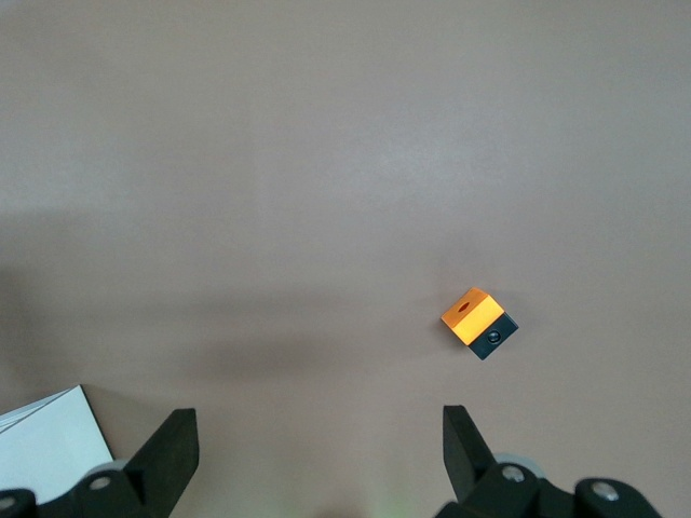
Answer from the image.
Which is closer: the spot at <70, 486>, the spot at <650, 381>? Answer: spot at <70, 486>
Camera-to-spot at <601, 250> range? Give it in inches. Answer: 25.4
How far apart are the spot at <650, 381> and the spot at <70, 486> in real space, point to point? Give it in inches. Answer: 34.7
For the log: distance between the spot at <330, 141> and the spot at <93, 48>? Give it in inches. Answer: 14.8
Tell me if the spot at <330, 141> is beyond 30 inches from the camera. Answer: No
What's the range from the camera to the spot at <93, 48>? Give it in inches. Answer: 24.1
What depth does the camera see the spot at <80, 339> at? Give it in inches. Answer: 25.9
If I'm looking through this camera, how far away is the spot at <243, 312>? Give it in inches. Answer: 25.7
